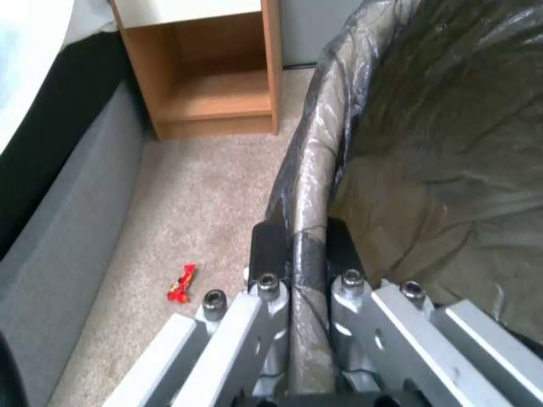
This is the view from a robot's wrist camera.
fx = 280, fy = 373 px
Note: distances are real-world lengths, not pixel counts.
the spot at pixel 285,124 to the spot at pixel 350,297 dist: 86 cm
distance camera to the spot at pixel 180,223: 74 cm
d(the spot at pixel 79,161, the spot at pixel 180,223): 25 cm
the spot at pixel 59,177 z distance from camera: 57 cm
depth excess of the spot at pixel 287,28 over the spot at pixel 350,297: 92 cm
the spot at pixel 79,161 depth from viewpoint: 61 cm
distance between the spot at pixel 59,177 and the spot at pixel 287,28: 81 cm
